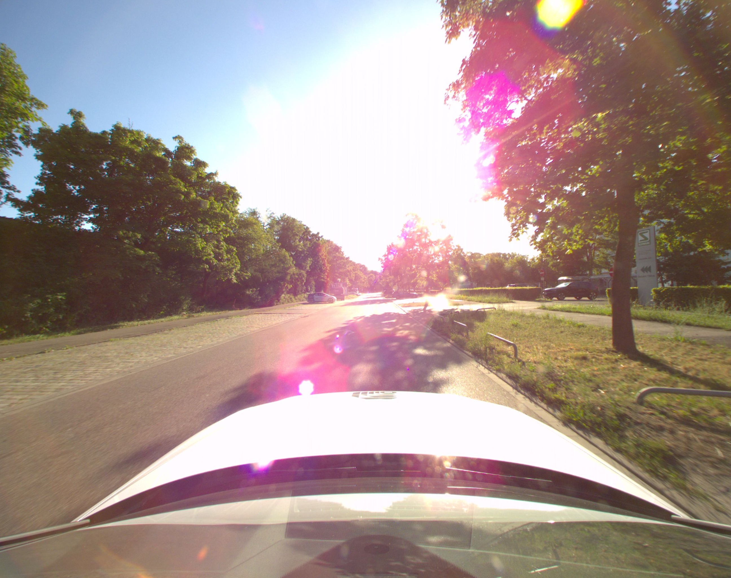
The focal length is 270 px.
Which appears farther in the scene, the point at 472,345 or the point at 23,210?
the point at 23,210

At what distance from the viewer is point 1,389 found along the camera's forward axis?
493cm

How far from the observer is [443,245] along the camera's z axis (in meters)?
28.3

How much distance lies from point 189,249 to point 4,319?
7.55m

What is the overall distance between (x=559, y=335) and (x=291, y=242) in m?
51.1

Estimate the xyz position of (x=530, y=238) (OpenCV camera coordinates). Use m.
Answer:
(3.60, -1.08, 6.19)

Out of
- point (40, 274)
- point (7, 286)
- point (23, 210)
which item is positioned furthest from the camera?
point (23, 210)

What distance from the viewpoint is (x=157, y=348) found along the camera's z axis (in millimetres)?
8554

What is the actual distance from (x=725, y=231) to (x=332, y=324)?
17.7 metres

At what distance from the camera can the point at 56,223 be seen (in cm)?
1460

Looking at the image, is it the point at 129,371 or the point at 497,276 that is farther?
the point at 497,276

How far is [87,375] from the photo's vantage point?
5833 millimetres

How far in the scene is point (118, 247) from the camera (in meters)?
13.7

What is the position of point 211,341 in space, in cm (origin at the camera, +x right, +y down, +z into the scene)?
(-570, 191, 983)

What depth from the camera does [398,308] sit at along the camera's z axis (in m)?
23.4

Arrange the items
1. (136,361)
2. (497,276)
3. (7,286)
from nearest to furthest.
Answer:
(136,361), (7,286), (497,276)

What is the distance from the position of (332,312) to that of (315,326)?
359 inches

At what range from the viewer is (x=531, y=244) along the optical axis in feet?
20.7

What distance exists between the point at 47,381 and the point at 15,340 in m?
7.99

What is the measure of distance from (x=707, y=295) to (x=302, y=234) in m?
55.6

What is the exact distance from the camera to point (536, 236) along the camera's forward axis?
619cm

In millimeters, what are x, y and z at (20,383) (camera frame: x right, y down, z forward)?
(-6739, 1825, 5269)

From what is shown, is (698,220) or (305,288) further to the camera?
(305,288)
